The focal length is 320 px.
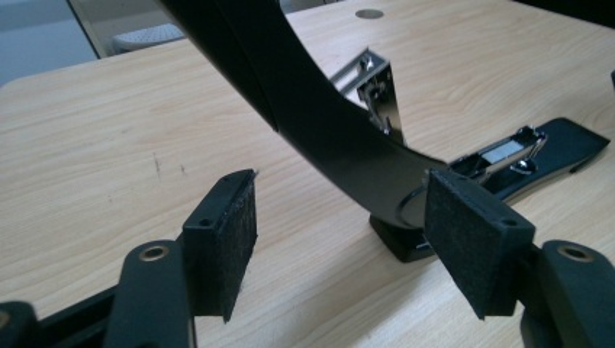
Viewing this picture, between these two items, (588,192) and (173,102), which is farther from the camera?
(173,102)

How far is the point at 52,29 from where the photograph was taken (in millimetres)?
1078

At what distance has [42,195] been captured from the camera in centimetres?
27.1

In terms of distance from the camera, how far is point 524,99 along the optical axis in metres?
0.348

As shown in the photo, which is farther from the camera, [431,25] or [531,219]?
[431,25]

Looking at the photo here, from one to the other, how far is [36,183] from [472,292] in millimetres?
351

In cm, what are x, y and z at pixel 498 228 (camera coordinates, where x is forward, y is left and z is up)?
(6.8, -4.1, -1.2)

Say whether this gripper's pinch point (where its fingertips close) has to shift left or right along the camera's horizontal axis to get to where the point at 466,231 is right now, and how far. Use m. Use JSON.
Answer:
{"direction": "right", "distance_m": 0.031}

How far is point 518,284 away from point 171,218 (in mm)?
238

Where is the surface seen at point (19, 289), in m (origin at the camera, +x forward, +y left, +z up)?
(0.212, 0.195, -0.078)

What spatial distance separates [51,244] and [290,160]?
198mm

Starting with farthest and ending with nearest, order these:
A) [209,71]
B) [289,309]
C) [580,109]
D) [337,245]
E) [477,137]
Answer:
[209,71] > [580,109] > [477,137] > [337,245] > [289,309]

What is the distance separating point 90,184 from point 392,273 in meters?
0.265

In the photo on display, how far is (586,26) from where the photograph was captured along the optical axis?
473mm

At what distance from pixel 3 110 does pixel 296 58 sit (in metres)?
0.449

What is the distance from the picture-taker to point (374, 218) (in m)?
0.231

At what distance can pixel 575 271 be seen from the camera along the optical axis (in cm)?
5.9

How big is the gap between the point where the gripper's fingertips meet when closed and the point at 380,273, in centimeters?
12.1

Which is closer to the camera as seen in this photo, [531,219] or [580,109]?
[531,219]

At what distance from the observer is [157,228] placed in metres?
0.243

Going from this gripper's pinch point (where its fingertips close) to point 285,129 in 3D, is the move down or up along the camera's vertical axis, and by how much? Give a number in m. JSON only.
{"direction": "up", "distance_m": 0.022}

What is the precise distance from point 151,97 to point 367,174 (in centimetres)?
33.7

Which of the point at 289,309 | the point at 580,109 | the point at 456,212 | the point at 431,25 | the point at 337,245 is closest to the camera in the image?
the point at 456,212

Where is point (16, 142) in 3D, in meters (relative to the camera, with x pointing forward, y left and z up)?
(0.324, 0.302, 0.032)

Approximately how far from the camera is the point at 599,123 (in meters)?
0.313

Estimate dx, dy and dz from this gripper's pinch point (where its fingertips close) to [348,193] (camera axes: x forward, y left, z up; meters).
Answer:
(0.022, -0.008, -0.001)

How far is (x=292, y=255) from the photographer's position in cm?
22.3
